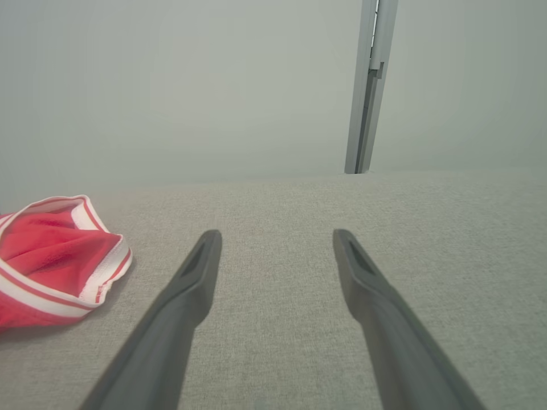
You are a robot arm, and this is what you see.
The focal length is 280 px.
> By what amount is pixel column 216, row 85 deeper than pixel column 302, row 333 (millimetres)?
438 millimeters
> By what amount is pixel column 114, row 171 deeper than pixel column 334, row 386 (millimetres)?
554 millimeters
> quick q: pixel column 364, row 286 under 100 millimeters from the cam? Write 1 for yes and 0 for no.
1
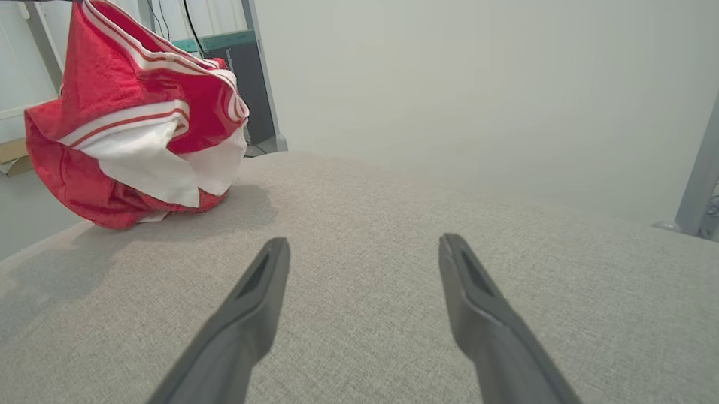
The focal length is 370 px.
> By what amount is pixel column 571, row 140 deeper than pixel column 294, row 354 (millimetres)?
381 millimeters
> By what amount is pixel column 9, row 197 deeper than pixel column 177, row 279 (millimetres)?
1297 millimeters
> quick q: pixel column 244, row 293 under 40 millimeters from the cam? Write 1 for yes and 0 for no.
0
